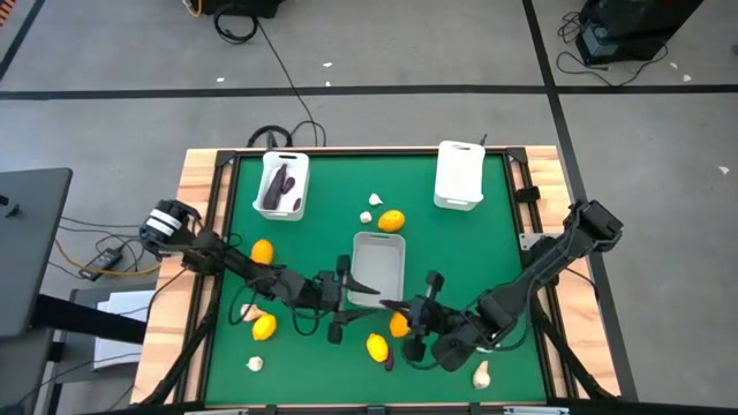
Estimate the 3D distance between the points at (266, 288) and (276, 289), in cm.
8.3
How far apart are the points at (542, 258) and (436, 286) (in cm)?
21.3
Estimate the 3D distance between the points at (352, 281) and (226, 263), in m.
0.259
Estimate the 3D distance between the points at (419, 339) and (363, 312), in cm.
12.6
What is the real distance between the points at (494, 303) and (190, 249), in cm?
55.5
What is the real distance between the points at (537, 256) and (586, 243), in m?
0.309
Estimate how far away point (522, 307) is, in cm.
63.7
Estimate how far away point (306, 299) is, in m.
0.780
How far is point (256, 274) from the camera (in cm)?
77.3
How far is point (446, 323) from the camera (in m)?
0.703
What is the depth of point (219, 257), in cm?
70.5
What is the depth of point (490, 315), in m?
0.649
